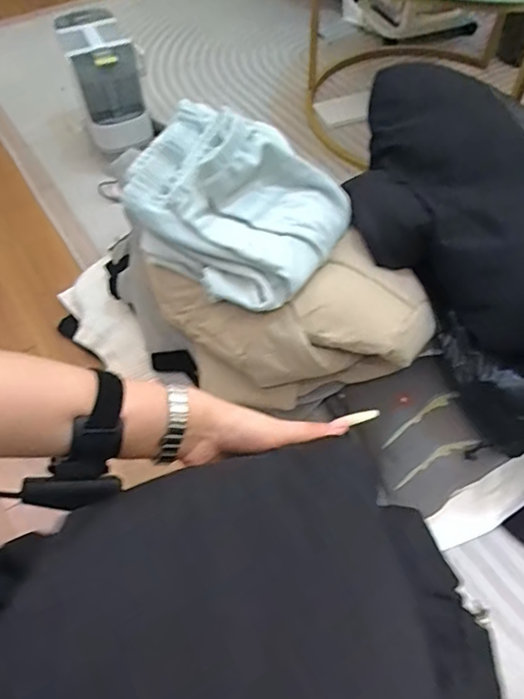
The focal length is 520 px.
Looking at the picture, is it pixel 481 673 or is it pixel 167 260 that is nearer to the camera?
pixel 481 673

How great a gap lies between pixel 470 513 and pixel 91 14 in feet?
3.961

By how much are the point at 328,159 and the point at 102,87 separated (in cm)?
56.3

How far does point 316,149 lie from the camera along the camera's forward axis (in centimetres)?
132.7

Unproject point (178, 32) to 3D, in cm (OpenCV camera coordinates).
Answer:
(-26.2, -99.3, 162.6)

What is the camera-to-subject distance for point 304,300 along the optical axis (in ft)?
2.108

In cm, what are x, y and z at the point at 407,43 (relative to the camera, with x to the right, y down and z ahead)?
(42.7, -89.3, 151.8)

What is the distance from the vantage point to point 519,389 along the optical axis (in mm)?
649

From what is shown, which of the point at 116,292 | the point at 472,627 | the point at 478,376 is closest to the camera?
the point at 472,627

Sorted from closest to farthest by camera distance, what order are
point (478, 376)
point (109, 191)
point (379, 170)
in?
point (478, 376) → point (379, 170) → point (109, 191)

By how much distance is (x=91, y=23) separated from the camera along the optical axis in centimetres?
108.5

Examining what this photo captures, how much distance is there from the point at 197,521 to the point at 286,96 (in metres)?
1.294

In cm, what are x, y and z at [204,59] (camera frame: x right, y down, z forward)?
(-17.9, -90.0, 161.2)

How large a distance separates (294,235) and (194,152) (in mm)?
160

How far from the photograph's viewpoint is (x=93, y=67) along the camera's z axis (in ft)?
3.374

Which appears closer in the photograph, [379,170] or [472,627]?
[472,627]

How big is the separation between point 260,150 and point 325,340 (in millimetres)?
247

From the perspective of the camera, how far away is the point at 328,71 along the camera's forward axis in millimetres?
1419

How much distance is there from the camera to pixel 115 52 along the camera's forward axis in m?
1.040

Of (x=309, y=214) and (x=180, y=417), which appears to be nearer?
(x=180, y=417)

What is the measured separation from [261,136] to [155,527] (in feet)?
1.690

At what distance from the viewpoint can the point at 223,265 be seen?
651mm

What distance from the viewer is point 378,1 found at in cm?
152.6
